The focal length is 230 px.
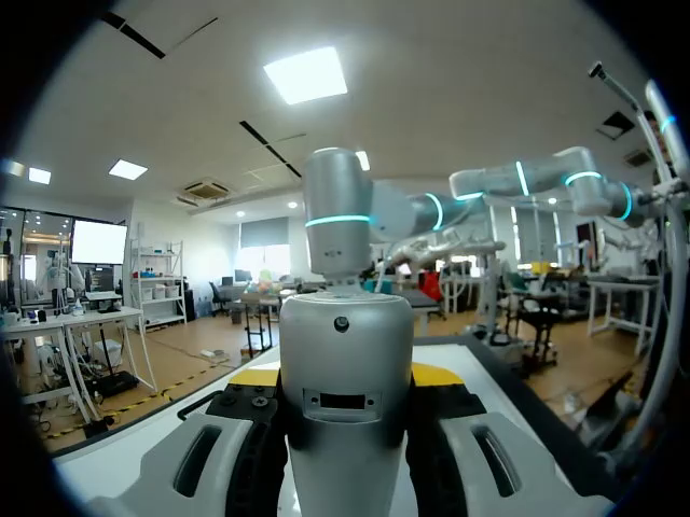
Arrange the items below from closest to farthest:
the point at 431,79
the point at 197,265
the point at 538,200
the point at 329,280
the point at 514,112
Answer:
the point at 329,280 → the point at 431,79 → the point at 514,112 → the point at 538,200 → the point at 197,265

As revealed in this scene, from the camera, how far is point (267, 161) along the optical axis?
2910 millimetres

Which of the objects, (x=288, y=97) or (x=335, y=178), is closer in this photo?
(x=335, y=178)

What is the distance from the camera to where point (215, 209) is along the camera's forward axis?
4336 millimetres

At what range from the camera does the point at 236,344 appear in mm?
2900

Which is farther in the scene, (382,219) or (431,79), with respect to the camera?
(431,79)

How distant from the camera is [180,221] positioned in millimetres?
4077

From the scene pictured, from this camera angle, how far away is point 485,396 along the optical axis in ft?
1.034

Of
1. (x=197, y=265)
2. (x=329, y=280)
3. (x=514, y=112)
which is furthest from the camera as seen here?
(x=197, y=265)

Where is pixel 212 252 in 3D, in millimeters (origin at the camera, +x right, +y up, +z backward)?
(-3443, 347, -4987)

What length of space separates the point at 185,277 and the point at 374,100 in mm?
4937

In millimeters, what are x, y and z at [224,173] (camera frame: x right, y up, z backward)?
(-2002, 1478, -3034)

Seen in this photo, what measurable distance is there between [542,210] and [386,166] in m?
3.497

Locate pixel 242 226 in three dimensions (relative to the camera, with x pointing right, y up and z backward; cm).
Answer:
(-274.5, 100.8, -528.0)

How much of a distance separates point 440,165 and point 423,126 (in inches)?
45.80

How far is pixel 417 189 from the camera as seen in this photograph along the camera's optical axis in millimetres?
4107

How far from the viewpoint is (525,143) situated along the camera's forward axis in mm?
2120

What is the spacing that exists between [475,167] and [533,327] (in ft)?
8.810

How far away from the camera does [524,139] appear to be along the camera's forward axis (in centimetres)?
203.1

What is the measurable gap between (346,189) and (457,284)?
486.4 centimetres

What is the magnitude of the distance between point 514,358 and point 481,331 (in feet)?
1.821

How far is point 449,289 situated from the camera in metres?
4.604

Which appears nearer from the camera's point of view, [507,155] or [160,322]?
[507,155]
